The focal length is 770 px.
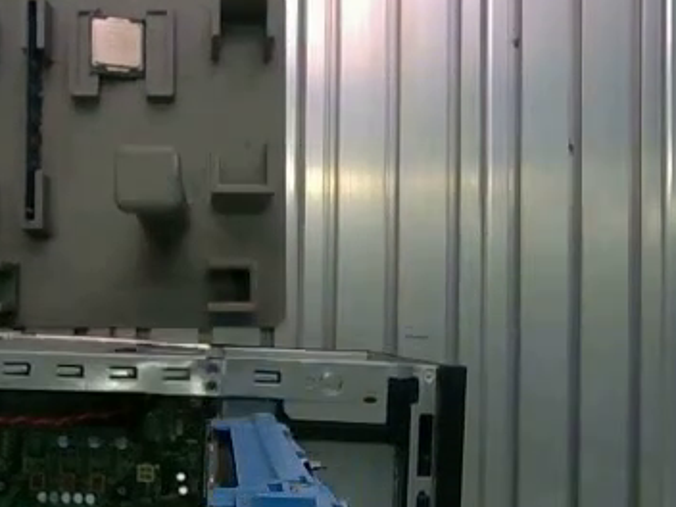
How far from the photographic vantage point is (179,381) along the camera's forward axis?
30.8 cm

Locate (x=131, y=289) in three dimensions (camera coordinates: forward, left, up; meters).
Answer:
(0.467, 0.130, -0.022)

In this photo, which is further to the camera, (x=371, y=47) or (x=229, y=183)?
(x=371, y=47)

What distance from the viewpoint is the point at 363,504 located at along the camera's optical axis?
12.94 inches

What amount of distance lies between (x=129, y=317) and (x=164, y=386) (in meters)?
0.169

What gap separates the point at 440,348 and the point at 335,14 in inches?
9.00

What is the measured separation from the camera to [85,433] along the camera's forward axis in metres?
0.444

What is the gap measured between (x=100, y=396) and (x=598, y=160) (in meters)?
0.367

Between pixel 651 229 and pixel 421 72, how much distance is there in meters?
0.183

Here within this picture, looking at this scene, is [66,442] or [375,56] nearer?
[66,442]

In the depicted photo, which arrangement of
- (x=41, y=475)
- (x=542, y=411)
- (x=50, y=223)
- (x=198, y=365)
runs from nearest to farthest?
(x=198, y=365), (x=41, y=475), (x=50, y=223), (x=542, y=411)

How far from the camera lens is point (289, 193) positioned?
0.499 metres

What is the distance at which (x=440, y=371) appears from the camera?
326mm

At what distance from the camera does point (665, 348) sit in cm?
52.8

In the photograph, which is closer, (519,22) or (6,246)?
(6,246)

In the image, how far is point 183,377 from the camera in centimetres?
30.8

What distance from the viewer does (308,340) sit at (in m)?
0.492

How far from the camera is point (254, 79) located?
49.2 centimetres

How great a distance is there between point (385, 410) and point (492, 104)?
27.2 centimetres

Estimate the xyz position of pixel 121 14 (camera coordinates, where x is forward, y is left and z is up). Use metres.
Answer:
(0.480, 0.137, 0.152)

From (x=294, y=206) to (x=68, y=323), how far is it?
16.3 cm

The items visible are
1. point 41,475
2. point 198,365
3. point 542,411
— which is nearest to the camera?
point 198,365

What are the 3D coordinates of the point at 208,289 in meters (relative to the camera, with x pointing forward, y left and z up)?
(0.473, 0.082, -0.022)
